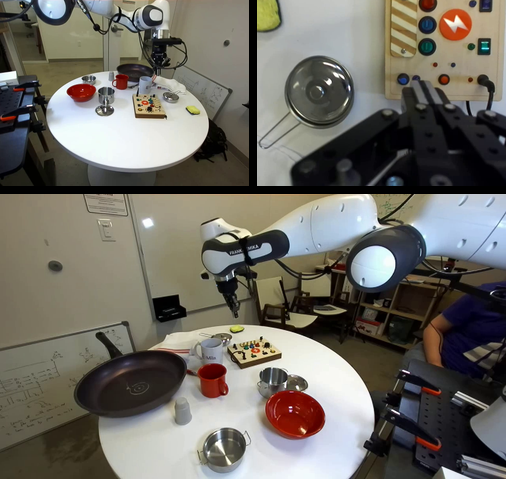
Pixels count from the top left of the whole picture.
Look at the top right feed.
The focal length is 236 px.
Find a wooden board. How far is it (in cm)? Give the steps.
Location: (441, 46)
Opposite edges: (384, 27), (504, 28)
Apparent size = √((504 − 384)² + (28 − 27)²) = 120 px
Real size ≈ 14.9 cm
Depth = focal length × real size ÷ apparent size = 236 × 14.9 ÷ 120 = 29.3 cm
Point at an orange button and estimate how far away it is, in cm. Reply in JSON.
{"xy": [444, 79], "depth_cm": 30.5}
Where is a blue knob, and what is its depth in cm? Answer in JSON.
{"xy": [403, 79], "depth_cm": 29.6}
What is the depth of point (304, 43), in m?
0.35
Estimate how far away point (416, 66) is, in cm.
31.0
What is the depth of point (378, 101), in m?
0.35
